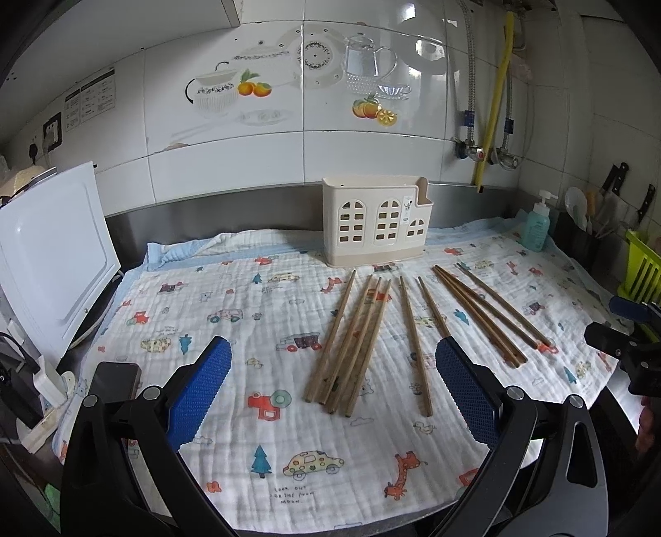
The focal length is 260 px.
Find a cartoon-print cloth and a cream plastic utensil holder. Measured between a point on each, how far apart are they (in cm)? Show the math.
Cartoon-print cloth: at (279, 465), depth ≈ 16.7 cm
Cream plastic utensil holder: at (375, 217), depth ≈ 40.0 cm
Difference across the image ≈ 27.6 cm
Depth difference = 40.0 − 16.7 = 23.3 cm
Distance = √(difference across the image² + depth difference²) = √(27.6² + 23.3²) = 36.1 cm
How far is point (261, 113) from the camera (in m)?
0.411
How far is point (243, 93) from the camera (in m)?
0.380
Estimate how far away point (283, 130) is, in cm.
44.0
